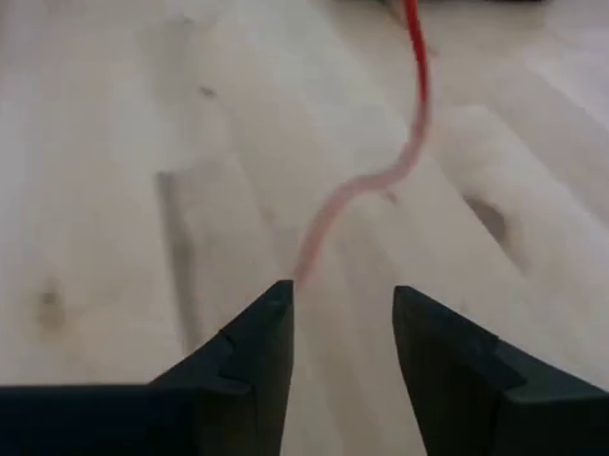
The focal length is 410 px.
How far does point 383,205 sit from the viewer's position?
0.606 ft

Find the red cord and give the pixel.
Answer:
(371,184)

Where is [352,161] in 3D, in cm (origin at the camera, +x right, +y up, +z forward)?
(2.3, 3.3, 20.3)

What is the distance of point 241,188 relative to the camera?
199mm

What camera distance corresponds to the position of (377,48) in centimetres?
25.9

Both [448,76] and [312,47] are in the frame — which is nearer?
[448,76]

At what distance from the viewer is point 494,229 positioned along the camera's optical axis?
0.564 feet

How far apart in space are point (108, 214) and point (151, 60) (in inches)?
5.23

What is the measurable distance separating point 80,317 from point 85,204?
2.46 inches

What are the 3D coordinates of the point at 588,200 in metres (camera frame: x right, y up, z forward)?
(0.123, 0.012, 0.176)

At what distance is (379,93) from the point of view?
0.233 metres

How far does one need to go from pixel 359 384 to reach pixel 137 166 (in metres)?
0.156

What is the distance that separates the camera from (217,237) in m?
0.183

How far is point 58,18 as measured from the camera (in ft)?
1.063

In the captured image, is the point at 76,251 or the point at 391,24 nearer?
the point at 76,251

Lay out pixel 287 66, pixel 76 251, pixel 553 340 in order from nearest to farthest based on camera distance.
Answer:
pixel 553 340 < pixel 76 251 < pixel 287 66

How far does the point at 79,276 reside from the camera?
0.582 feet

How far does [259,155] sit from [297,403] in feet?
0.404
